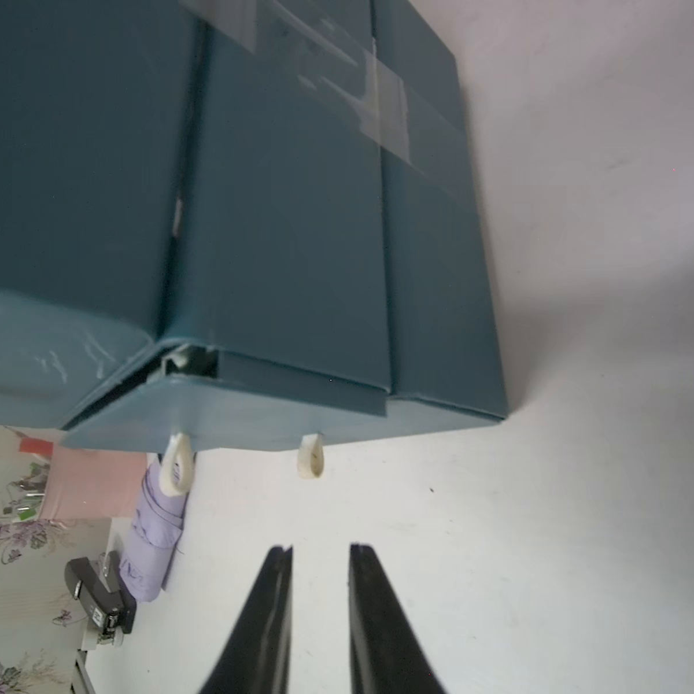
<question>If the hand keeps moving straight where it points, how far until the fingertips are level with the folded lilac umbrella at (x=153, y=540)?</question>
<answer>about 206 mm</answer>
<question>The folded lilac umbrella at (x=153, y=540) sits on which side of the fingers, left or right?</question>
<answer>left</answer>
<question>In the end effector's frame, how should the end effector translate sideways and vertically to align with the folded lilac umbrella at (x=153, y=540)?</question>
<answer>left: 161 mm; down: 252 mm</answer>
